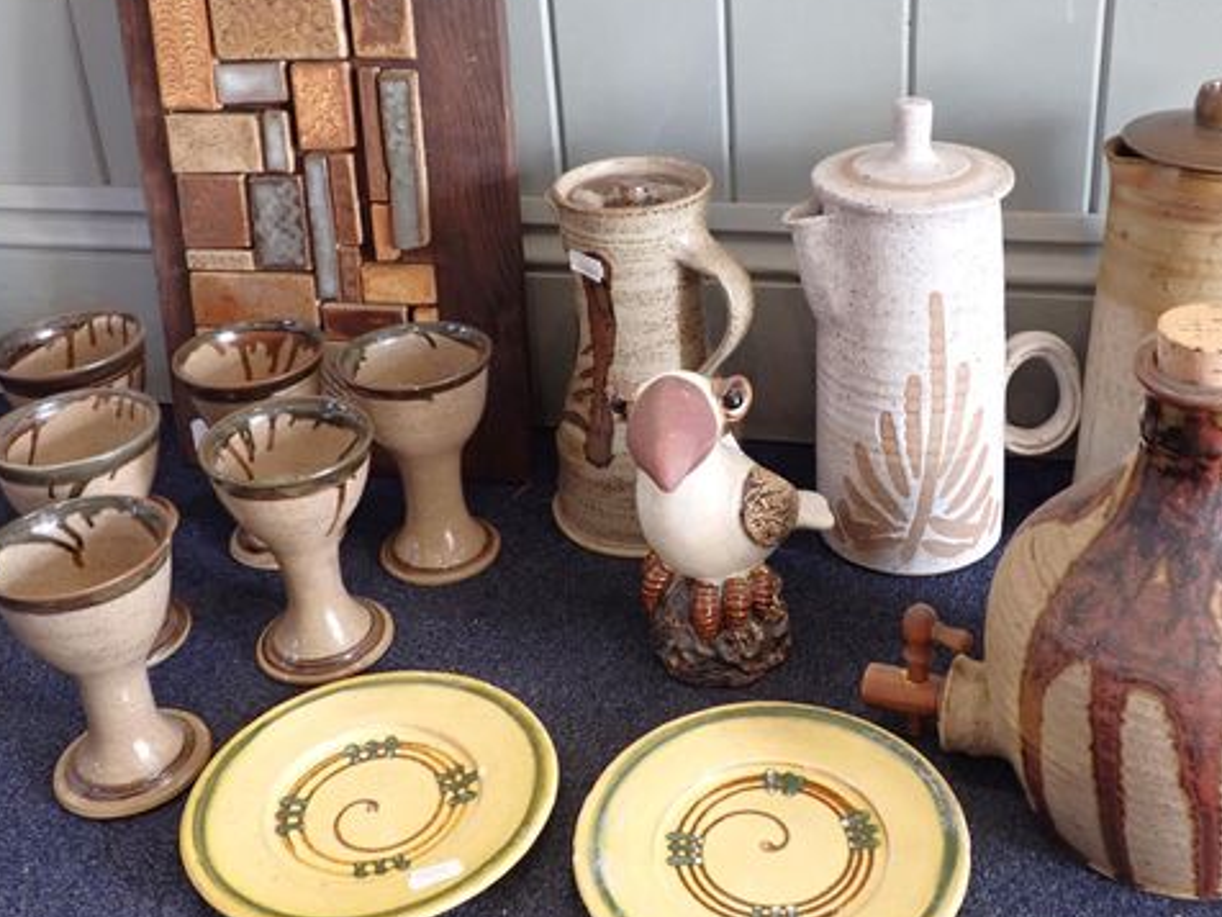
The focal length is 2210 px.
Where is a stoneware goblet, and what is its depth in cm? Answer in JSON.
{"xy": [101, 643], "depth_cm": 103.7}
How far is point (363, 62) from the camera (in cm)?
126.5
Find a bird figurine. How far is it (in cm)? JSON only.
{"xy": [709, 530], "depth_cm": 110.2}
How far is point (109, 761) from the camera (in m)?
1.087
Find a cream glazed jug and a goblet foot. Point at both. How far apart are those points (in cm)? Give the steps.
Cream glazed jug: pixel (917, 350), depth ≈ 116.4 cm
Goblet foot: pixel (139, 787), depth ≈ 108.4 cm
Offset in the image plane ≈ 44.5 cm
Depth offset = 116.4 - 108.4 = 8.0 cm
Total distance = √(offset in the image plane² + depth offset²) = √(44.5² + 8.0²) = 45.2 cm
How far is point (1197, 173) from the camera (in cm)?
111.8
